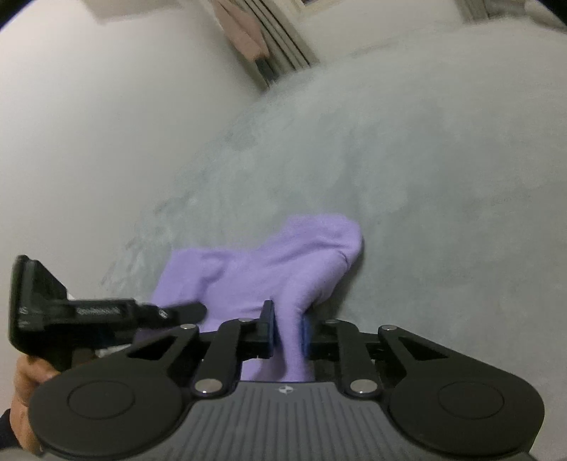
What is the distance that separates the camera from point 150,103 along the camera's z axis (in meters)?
1.289

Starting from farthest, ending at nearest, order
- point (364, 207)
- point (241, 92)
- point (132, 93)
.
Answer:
point (241, 92)
point (132, 93)
point (364, 207)

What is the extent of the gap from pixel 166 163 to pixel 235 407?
158.6 cm

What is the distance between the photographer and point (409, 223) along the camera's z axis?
0.594 feet

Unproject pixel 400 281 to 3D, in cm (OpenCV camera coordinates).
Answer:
(7.2, 2.2, 15.5)

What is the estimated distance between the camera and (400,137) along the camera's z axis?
0.880 ft

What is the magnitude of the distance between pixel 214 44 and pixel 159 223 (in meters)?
2.158

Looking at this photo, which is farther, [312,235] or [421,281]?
[312,235]

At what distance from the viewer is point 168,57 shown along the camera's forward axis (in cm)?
138.4

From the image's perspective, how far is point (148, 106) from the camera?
4.192ft

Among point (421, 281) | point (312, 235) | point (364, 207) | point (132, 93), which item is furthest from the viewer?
point (132, 93)

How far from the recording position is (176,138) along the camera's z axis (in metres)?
1.439

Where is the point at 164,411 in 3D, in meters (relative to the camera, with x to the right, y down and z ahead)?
(-0.027, 0.037, 0.045)

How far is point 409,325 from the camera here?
13.1 cm

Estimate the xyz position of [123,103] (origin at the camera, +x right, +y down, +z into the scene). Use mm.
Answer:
(-961, -839, 1144)

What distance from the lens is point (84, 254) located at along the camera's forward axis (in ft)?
3.222

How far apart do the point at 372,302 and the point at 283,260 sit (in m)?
0.068

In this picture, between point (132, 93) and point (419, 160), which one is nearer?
point (419, 160)

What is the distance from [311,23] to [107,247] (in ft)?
7.592

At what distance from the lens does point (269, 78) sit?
2016mm

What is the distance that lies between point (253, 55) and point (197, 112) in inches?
27.73

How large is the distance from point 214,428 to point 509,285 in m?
0.154

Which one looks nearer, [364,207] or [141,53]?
[364,207]
